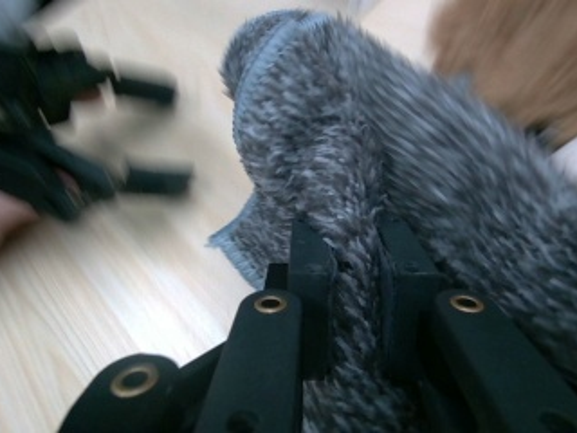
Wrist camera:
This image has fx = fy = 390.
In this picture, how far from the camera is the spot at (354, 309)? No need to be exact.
Its depth is about 8 cm.
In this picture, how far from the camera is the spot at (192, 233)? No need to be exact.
Its depth is about 24 cm.
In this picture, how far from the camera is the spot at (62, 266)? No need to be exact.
Its depth is about 26 cm.
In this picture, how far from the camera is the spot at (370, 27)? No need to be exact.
Its depth is about 28 cm.
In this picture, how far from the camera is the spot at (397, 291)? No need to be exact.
Its depth is about 8 cm.
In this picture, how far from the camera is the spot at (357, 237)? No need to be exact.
Its depth is about 9 cm.
